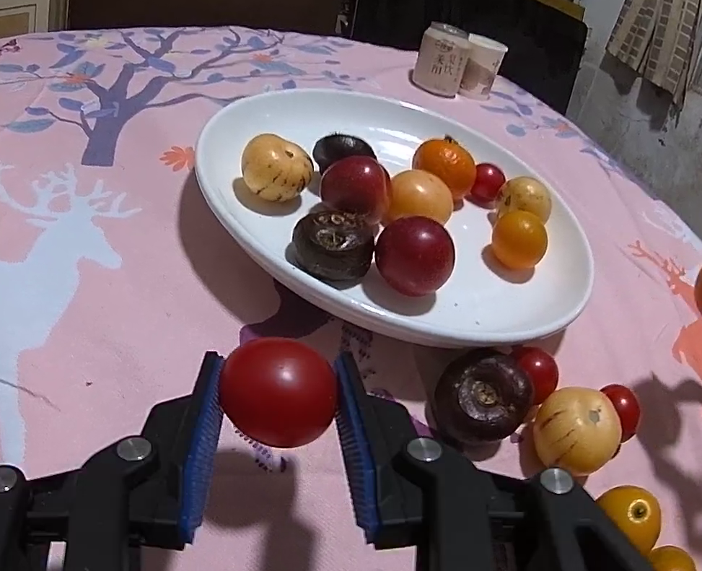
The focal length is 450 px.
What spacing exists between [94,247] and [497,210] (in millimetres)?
253

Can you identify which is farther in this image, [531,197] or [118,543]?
[531,197]

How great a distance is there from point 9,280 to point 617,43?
74.17 inches

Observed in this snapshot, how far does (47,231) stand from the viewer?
190 mm

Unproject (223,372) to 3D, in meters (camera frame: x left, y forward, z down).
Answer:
(0.032, 0.109, 0.023)

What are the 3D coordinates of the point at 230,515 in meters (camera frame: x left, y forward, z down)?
(0.037, 0.130, 0.078)

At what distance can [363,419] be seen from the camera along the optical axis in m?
0.09

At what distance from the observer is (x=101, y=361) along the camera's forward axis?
0.505ft

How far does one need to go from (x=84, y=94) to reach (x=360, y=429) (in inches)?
15.35

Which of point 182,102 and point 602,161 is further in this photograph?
point 602,161

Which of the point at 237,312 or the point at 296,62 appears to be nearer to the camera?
the point at 237,312

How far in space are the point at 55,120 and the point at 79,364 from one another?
24.5 cm

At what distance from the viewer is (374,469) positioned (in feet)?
0.26

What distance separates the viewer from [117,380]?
0.15 meters

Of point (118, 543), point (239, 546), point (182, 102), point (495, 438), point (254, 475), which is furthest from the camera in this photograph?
point (182, 102)

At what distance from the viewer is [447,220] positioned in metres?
0.27

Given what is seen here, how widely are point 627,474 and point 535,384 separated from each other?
8.2cm

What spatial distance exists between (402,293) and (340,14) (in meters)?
1.33

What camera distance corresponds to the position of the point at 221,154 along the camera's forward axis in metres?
0.24

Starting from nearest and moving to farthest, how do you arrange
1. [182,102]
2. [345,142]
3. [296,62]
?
1. [345,142]
2. [182,102]
3. [296,62]

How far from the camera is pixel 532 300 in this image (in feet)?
0.80

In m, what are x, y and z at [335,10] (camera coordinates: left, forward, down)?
(0.020, 1.200, -0.855)

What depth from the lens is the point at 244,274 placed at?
214 mm
